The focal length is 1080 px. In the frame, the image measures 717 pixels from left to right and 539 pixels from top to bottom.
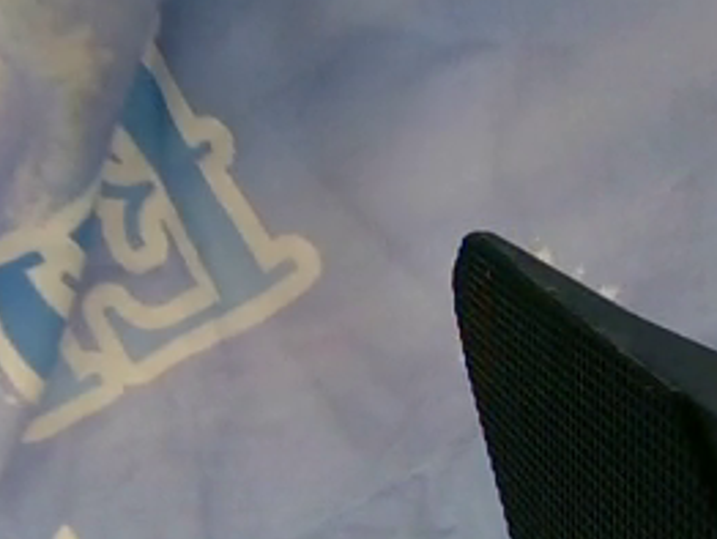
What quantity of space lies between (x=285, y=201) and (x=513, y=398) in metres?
0.11

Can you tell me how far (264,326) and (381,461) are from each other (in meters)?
0.04

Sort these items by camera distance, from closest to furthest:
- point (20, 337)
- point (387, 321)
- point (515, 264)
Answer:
1. point (515, 264)
2. point (20, 337)
3. point (387, 321)

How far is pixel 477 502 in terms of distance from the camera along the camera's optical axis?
26.0 cm

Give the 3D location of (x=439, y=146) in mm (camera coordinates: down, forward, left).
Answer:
(-26, 233, -17)

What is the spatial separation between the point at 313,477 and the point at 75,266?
8.0cm

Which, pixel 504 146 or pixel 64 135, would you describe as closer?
pixel 64 135

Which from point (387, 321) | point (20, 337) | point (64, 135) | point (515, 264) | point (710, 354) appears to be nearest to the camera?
point (710, 354)

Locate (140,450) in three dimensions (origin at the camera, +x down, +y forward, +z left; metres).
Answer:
(0.043, 0.260, 0.053)

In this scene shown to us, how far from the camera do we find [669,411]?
97mm

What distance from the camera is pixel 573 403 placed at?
11.7cm

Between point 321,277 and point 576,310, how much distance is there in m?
0.13

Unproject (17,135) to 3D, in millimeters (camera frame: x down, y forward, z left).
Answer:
(-27, 209, 69)

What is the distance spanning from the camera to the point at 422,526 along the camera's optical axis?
26.3 cm

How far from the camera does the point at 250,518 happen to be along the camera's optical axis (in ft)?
0.87

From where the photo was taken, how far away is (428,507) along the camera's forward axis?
26.1 centimetres

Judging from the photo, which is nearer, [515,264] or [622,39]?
[515,264]

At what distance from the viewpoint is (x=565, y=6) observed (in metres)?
0.22

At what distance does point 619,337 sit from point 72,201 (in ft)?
0.41

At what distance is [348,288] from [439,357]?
0.03 meters

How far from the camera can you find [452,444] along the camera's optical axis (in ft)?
0.84

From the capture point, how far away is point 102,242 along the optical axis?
0.24 metres

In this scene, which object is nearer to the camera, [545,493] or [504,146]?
[545,493]
